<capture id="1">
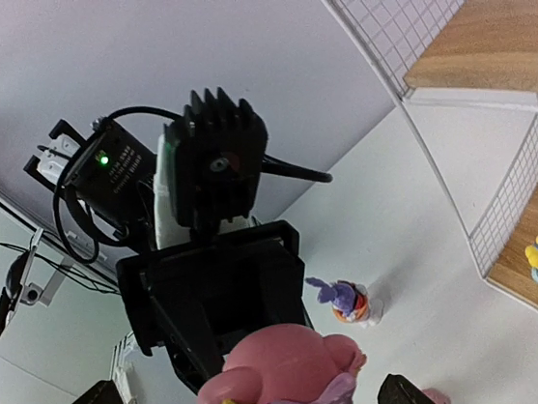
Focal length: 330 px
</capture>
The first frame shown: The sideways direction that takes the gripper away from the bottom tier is left.
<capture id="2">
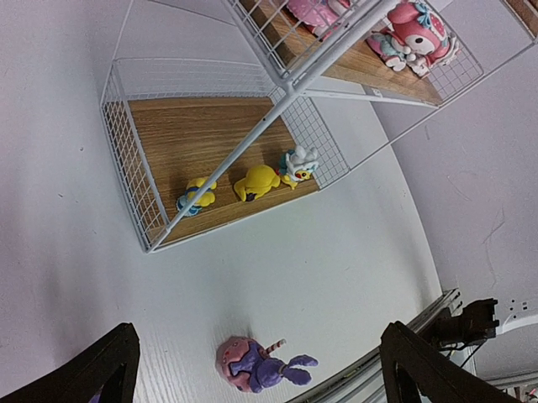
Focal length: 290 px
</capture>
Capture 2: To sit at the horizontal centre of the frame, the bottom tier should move right.
